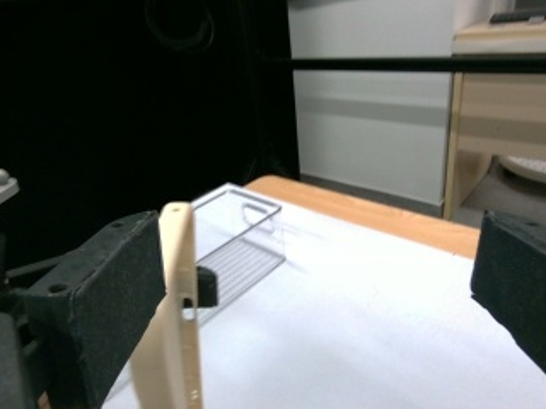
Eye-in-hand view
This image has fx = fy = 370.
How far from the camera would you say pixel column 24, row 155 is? 103.1cm
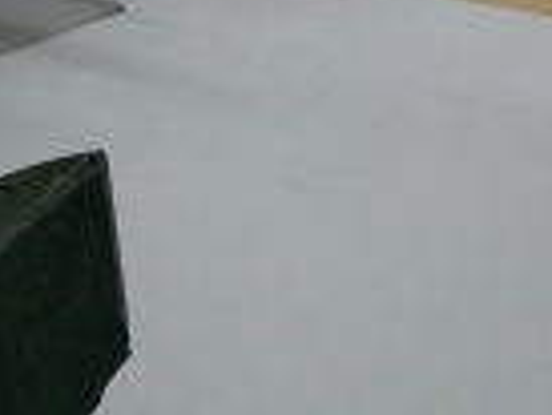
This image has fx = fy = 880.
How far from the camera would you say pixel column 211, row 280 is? 28.4cm
